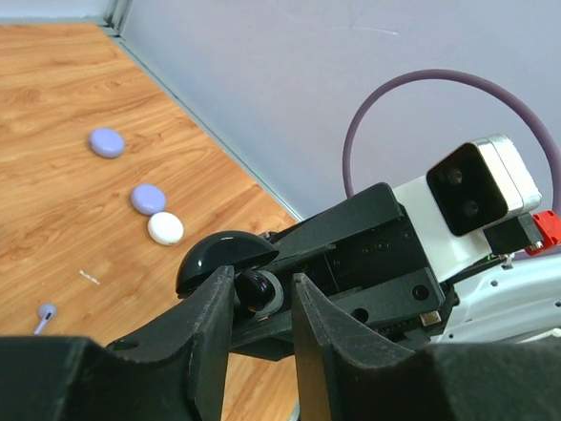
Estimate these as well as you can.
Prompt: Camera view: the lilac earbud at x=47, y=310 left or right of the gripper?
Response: Should be left.

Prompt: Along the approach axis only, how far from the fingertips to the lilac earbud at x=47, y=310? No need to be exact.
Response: It's 9 centimetres.

